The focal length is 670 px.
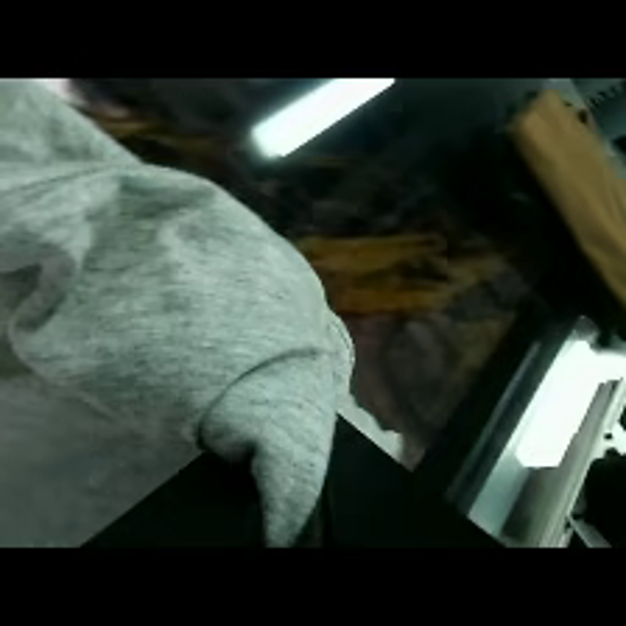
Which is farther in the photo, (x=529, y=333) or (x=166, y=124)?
(x=529, y=333)

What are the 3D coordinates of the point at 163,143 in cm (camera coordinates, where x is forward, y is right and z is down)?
(57.6, -11.0, -15.5)

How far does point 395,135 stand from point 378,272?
17.4 cm

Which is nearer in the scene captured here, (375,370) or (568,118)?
(375,370)

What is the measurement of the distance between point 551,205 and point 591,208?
0.050 meters

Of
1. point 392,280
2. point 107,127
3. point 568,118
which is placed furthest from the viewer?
point 568,118

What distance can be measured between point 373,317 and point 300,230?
11.4cm

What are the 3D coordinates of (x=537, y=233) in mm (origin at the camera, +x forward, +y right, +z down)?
(859, 315, -116)

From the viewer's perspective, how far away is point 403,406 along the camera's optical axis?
0.674 metres

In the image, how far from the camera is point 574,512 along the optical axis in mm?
725

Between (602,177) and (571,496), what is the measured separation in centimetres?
42.6

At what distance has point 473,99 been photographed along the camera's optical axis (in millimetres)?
855

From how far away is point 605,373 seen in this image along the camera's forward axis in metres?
0.875

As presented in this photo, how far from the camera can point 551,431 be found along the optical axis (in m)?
0.777

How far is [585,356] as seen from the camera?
2.820 ft

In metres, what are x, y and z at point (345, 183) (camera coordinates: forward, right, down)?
(0.691, 0.055, -0.145)

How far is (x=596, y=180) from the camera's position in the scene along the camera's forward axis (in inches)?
34.46

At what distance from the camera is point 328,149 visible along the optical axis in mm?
689

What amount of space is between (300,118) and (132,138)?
191 mm

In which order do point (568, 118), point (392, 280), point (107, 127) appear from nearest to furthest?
1. point (107, 127)
2. point (392, 280)
3. point (568, 118)

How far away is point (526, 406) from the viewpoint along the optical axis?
2.520 ft

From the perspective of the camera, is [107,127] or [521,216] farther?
[521,216]
